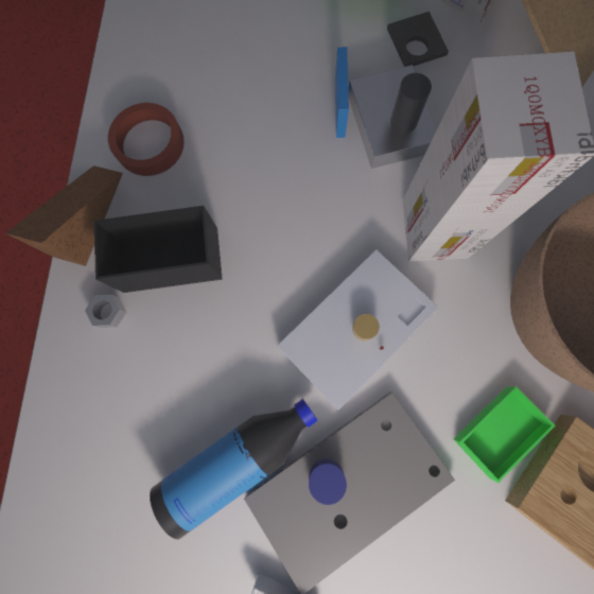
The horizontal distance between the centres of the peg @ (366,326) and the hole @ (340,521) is 21.6 cm.
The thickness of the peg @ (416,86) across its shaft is 3.6 cm.
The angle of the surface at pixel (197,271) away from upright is 1°.
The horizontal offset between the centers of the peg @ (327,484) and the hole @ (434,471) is 12.2 cm.
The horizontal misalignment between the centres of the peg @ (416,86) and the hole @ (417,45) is 13.8 cm.
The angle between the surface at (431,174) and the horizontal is 90°.
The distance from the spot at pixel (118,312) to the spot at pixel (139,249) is 9.0 cm.
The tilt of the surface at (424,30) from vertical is 90°.
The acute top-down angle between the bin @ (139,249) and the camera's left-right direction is 7°.
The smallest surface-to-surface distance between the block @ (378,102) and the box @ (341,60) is 0.5 cm.
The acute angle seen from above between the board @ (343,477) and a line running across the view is 34°.
